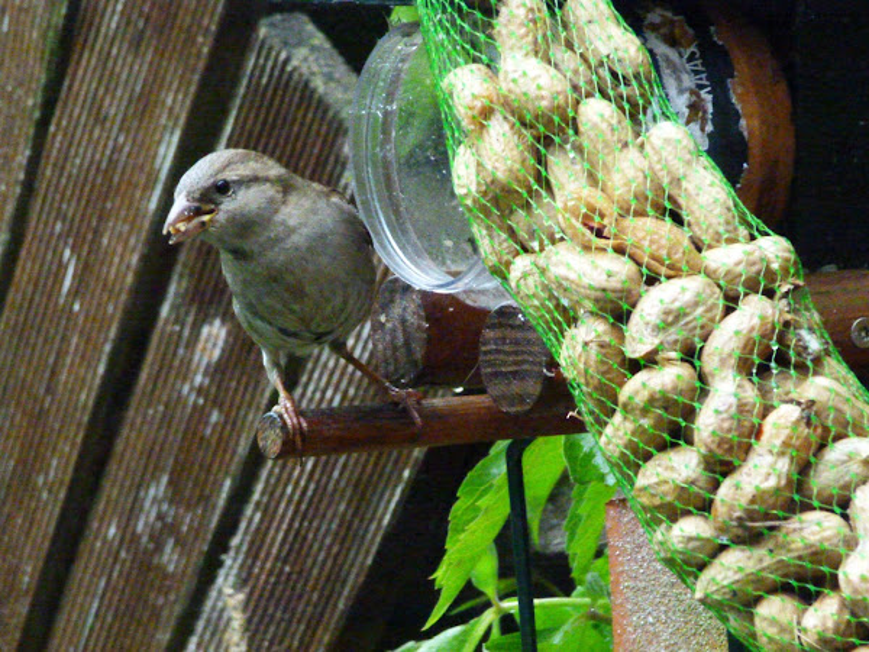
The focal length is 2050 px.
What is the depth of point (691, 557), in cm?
54.9
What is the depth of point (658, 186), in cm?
58.6
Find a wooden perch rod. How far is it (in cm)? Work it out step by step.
Pixel: (433, 426)
Endpoints: (257, 438), (581, 420)
Apparent size = √((581 - 257)² + (438 - 420)²) = 324 px
Real size ≈ 11.2 cm
Depth = focal length × real size / apparent size = 2050 × 11.2 / 324 = 70.9 cm
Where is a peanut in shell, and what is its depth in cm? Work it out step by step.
Pixel: (595, 362)
Endpoints: (588, 313), (604, 423)
Apparent size = √((604 - 588)² + (423 - 313)²) = 111 px
Real size ≈ 3.1 cm
Depth = focal length × real size / apparent size = 2050 × 3.1 / 111 = 57.3 cm
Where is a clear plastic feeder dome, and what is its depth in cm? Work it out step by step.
Pixel: (409, 171)
Endpoints: (383, 38), (438, 290)
Apparent size = √((438 - 383)² + (290 - 38)²) = 258 px
Real size ≈ 9.5 cm
Depth = focal length × real size / apparent size = 2050 × 9.5 / 258 = 75.5 cm
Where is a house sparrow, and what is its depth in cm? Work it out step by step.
Pixel: (283, 262)
Endpoints: (216, 152), (416, 422)
Apparent size = √((416 - 216)² + (422 - 152)²) = 336 px
Real size ≈ 13.1 cm
Depth = focal length × real size / apparent size = 2050 × 13.1 / 336 = 79.9 cm
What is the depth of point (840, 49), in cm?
71.6
